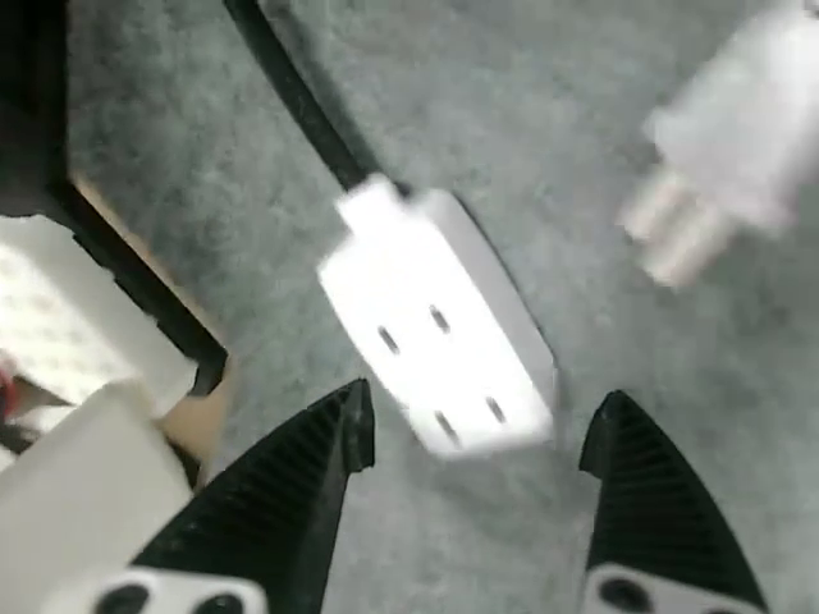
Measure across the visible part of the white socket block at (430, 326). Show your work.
True size: about 3.7 cm
Edge pixels: (369, 364), (509, 278)
Size in pixels = sqrt((509 - 369)^2 + (364 - 278)^2) = 164 px
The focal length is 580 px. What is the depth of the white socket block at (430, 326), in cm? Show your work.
Depth = focal length * true size / size in pixels = 580 * 3.7 / 164 = 13.1 cm
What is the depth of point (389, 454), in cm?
15.7
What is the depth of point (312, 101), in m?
0.11
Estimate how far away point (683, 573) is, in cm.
7.8
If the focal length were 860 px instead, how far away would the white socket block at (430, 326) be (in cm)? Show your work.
Depth = focal length * true size / size in pixels = 860 * 3.7 / 164 = 19.4 cm
